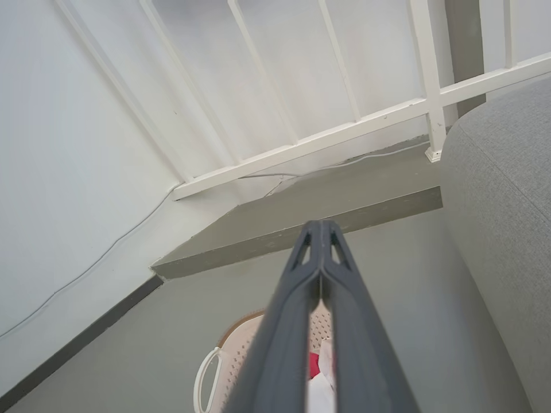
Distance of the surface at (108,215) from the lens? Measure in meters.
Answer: Approx. 0.925 m.
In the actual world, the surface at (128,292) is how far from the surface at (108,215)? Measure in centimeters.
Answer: Approx. 27.8 cm.
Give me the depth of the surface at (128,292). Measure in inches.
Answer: Approx. 39.9 in.
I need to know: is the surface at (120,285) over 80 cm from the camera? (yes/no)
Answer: Yes.
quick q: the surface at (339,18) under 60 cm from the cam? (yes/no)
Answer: No.
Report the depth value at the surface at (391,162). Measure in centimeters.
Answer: Approx. 86.7 cm.
